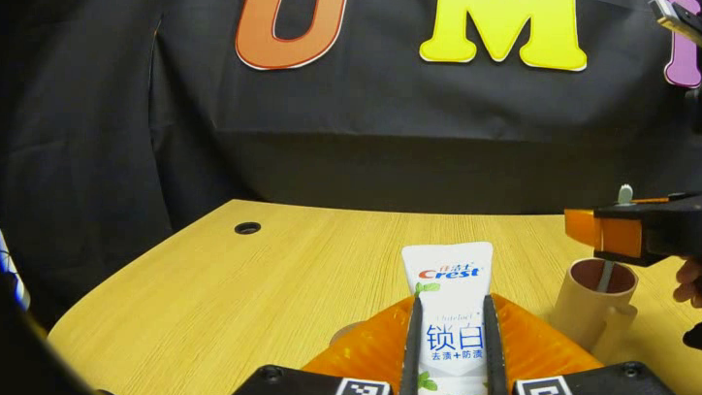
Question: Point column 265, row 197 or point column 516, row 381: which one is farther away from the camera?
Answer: point column 265, row 197

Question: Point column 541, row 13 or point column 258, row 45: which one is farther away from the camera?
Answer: point column 258, row 45

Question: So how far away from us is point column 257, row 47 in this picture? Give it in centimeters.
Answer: 59.7 centimetres

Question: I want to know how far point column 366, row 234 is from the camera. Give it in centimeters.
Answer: 54.7 centimetres

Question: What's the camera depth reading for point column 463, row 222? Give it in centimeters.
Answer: 56.5 centimetres

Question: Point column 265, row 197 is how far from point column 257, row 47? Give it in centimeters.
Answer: 38.2 centimetres

